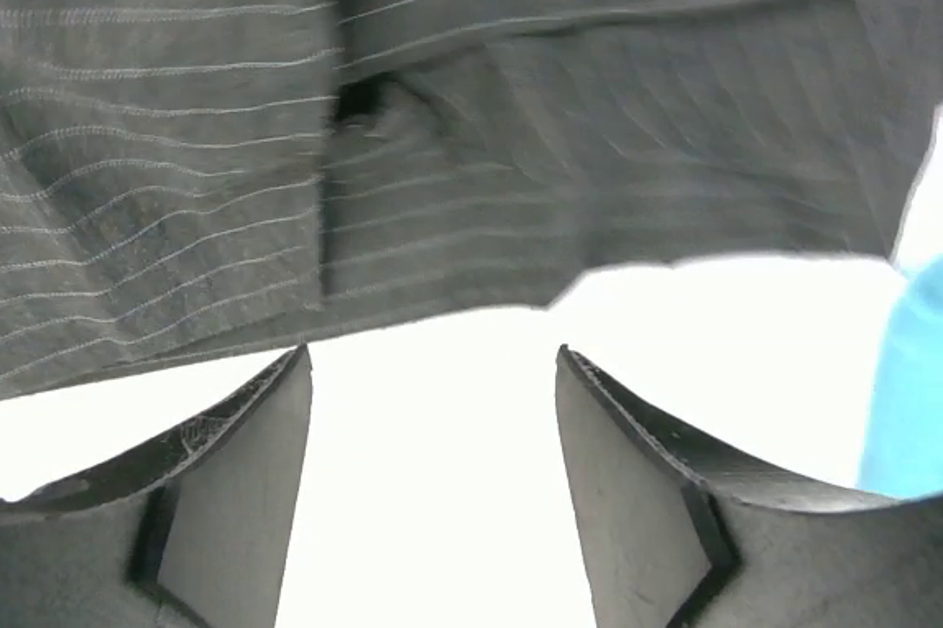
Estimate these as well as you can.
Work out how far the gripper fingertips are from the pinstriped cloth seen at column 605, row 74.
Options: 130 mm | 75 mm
130 mm

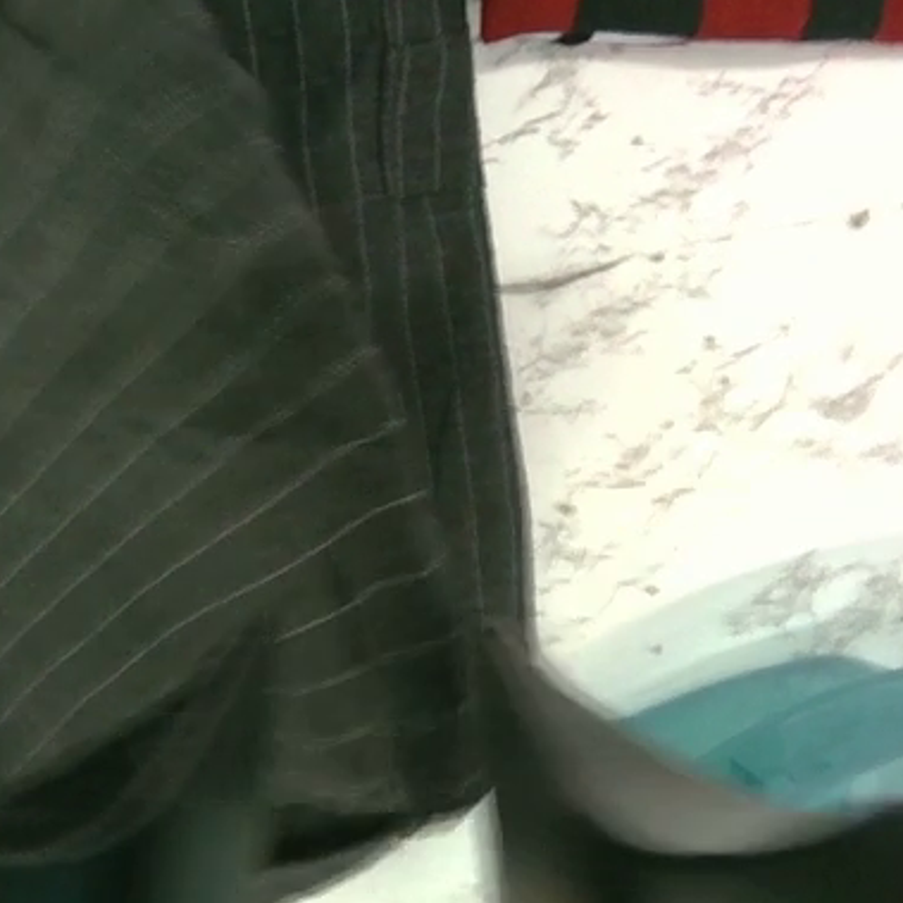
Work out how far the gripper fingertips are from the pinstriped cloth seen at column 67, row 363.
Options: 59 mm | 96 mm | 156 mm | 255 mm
96 mm

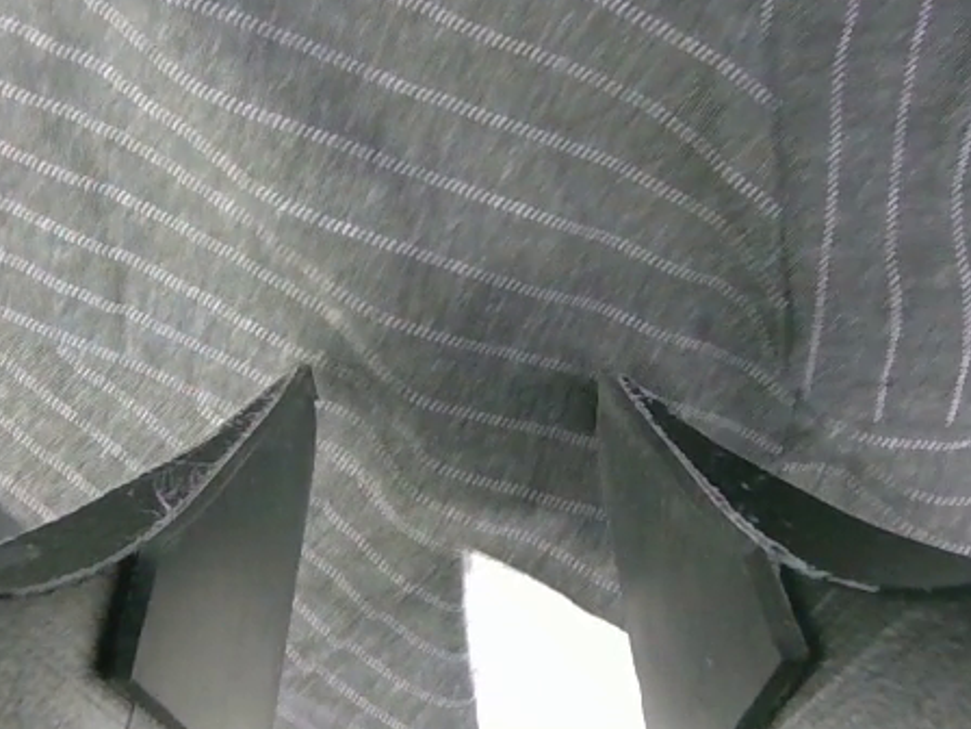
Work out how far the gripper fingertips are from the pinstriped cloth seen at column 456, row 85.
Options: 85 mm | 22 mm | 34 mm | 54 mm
54 mm

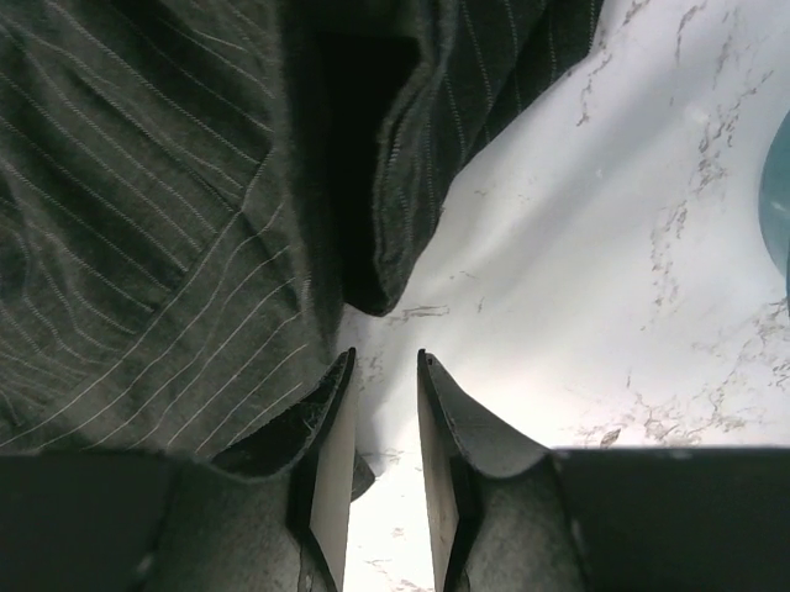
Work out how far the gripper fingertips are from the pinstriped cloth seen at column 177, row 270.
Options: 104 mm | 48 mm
104 mm

